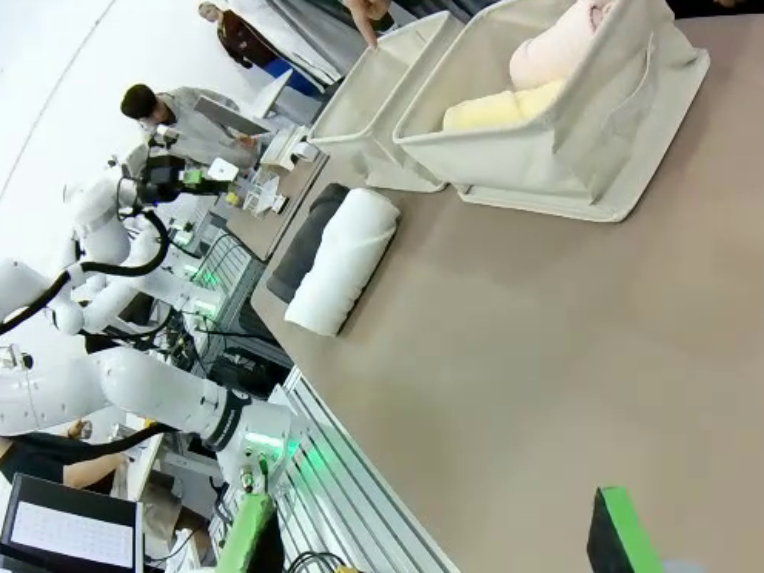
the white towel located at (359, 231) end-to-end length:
20.7 cm
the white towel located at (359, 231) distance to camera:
73.0 cm
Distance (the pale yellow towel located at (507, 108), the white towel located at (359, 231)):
27.6 cm
